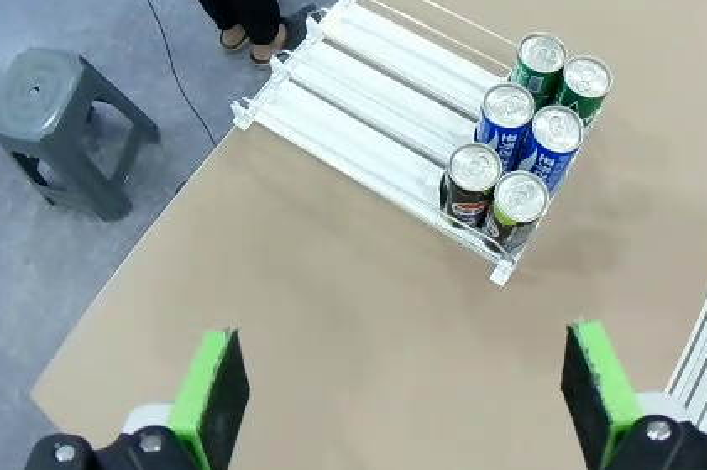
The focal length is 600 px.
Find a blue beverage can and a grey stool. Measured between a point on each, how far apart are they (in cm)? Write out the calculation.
Blue beverage can: pixel (506, 118), depth ≈ 57.6 cm
Grey stool: pixel (51, 89), depth ≈ 130.7 cm
Gap in the image plane ≈ 97.6 cm
Depth gap = 130.7 - 57.6 = 73.1 cm
Distance = √(gap in the image plane² + depth gap²) = √(97.6² + 73.1²) = 121.9 cm
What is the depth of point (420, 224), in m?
0.676
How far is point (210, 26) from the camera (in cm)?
192.9
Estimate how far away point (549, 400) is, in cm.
58.9
